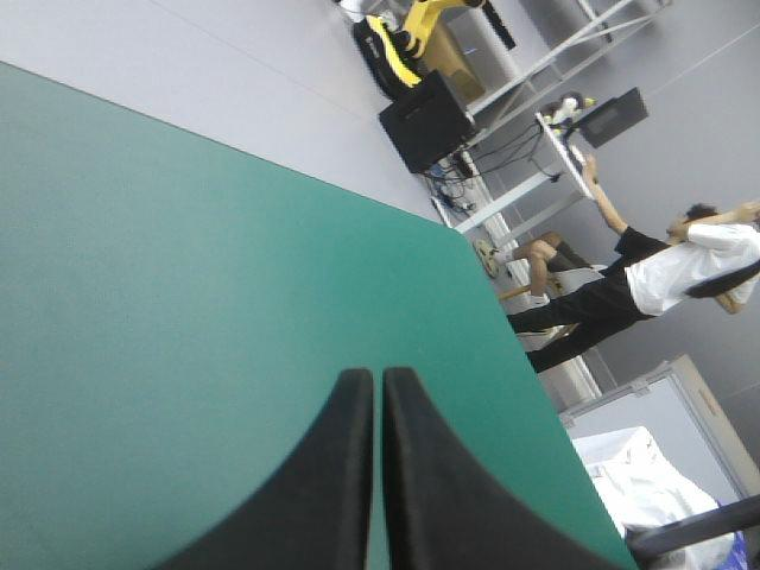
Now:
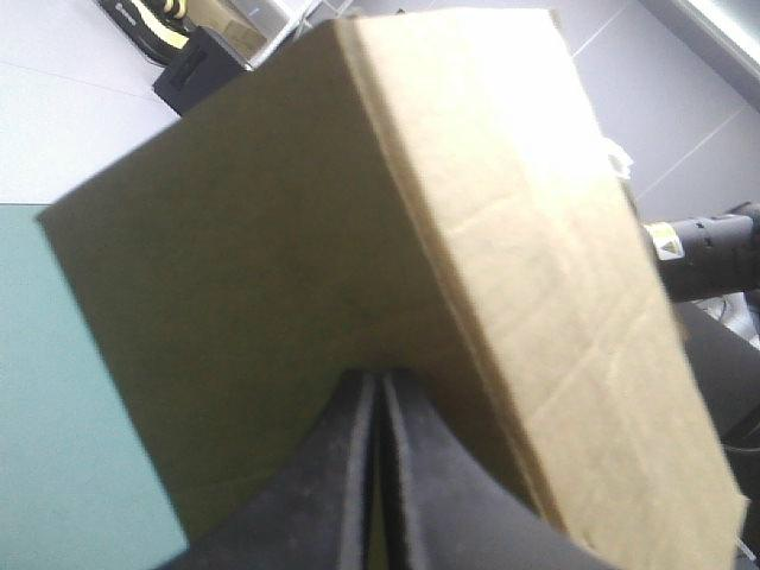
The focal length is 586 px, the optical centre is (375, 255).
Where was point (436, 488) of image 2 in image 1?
on the gripper
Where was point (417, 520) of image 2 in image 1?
on the gripper
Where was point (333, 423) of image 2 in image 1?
on the gripper
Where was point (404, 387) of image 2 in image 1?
on the gripper
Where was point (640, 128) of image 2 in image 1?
out of view
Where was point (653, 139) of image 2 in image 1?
out of view
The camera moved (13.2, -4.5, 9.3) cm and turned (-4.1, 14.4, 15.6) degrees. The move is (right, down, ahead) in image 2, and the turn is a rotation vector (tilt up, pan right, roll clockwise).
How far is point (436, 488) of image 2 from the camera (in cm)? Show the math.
Same point in image 1: it moves with the camera, so can't triangulate
Estimated depth ≈ 7.5 cm
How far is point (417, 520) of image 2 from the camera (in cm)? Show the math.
Same point in image 1: it moves with the camera, so can't triangulate
Estimated depth ≈ 6.8 cm
